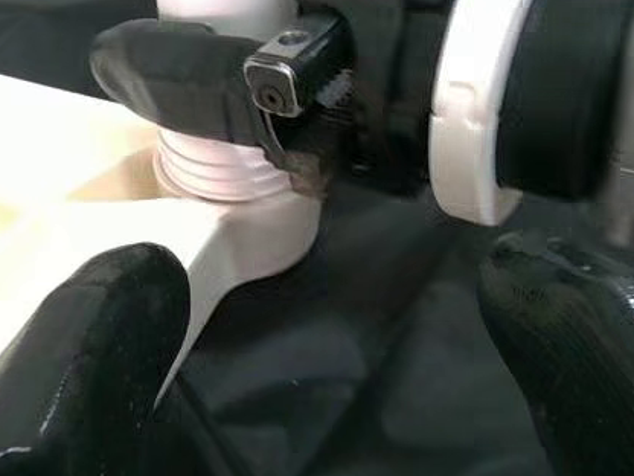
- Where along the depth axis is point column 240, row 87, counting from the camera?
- Depth: 12.8 centimetres.
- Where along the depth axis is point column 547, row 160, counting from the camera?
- Depth: 10.8 centimetres.
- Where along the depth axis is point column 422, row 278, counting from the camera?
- Depth: 24.2 centimetres.
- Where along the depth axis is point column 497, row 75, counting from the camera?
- Depth: 10.2 centimetres.
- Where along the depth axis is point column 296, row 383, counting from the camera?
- Depth: 20.4 centimetres.
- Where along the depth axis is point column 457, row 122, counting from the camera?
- Depth: 10.8 centimetres.
